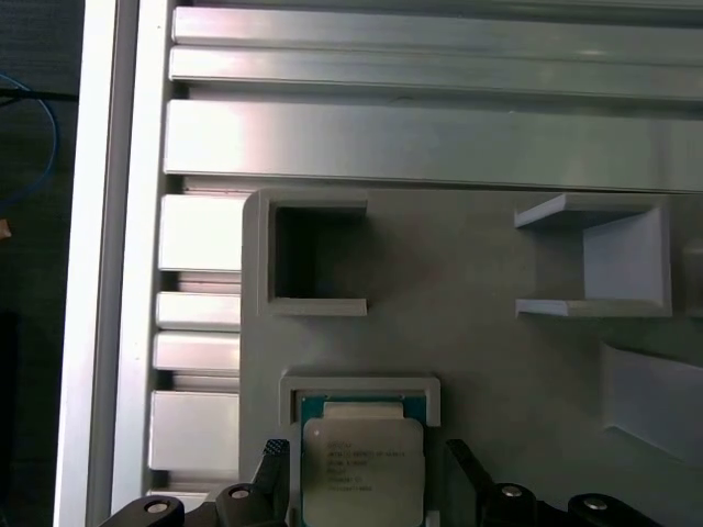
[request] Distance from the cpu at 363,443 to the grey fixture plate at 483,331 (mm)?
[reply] 63 mm
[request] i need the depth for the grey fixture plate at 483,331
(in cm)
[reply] 16.9 cm
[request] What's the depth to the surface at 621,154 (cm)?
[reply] 17.8 cm
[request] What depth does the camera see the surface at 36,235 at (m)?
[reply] 1.029 m
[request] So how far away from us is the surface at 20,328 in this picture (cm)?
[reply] 101.6 cm
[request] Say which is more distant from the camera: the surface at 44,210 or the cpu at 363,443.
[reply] The surface at 44,210
